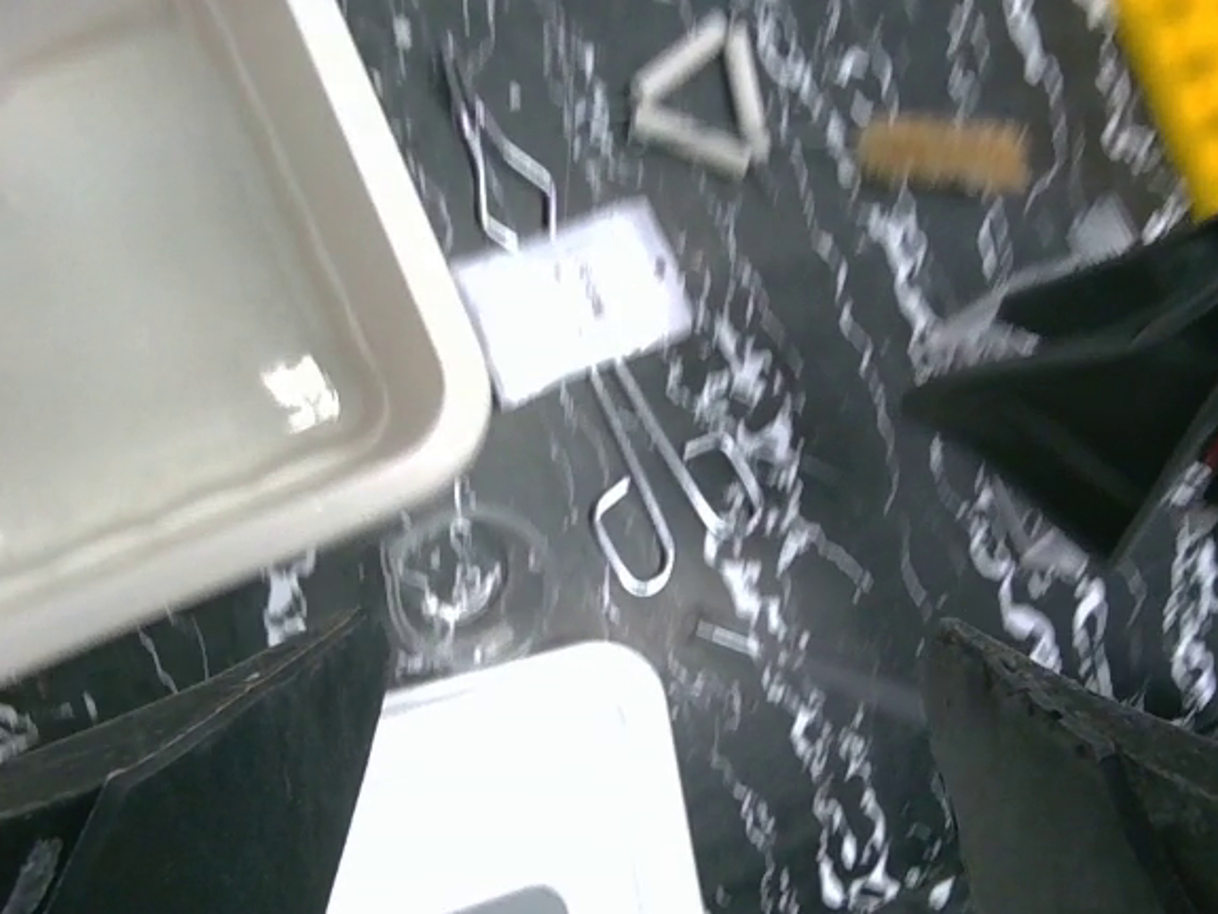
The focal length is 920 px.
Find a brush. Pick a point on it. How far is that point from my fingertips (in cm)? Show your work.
Where the fingertips would meet: at (647, 626), depth ≈ 14.9 cm
Brush: at (937, 153), depth ≈ 43.0 cm
Forward = object depth − fingertip depth = 43.0 − 14.9 = 28.1 cm
Right of the fingertips ≈ 13.3 cm
Down from the fingertips ≈ -19.0 cm
Distance = √(forward² + right² + down²) = √(28.1² + 13.3² + (-19.0)²) = 36.4 cm
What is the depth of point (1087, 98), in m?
0.478
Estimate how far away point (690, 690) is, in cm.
41.9
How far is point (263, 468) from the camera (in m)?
0.343
